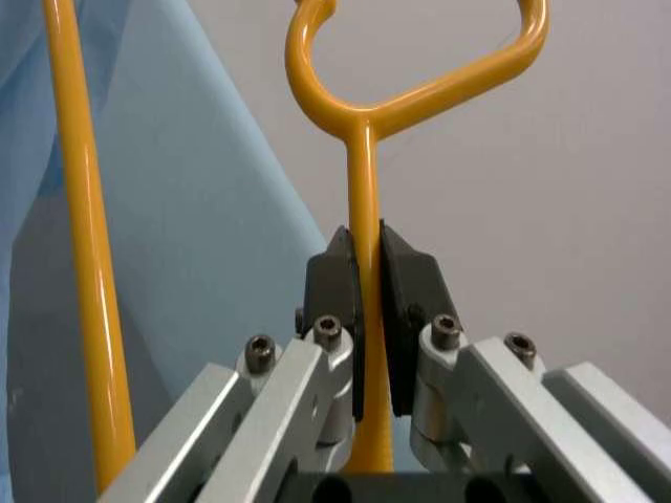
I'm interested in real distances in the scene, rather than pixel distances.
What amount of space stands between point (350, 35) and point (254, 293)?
0.498 meters

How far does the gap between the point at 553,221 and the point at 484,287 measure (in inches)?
7.14

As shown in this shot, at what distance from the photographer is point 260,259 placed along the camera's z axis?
0.712 metres

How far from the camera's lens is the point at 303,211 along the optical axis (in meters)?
0.746

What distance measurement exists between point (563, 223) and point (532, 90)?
231mm

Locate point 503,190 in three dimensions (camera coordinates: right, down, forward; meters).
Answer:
(0.373, -0.105, 0.737)

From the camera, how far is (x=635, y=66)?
72.1 cm

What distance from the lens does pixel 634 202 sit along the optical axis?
2.313 ft

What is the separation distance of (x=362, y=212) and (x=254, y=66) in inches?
29.98

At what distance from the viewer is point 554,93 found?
29.28 inches

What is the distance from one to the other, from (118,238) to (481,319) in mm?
793

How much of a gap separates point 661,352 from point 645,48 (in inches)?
18.89

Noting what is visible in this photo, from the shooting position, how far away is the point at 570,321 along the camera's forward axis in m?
0.699

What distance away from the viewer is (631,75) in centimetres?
72.0

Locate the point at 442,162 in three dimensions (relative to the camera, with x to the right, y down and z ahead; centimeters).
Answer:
(24.6, -15.2, 75.5)

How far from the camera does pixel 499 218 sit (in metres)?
0.733

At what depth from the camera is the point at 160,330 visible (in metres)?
0.713

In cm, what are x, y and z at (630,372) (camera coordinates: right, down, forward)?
(60.3, 17.9, 68.0)
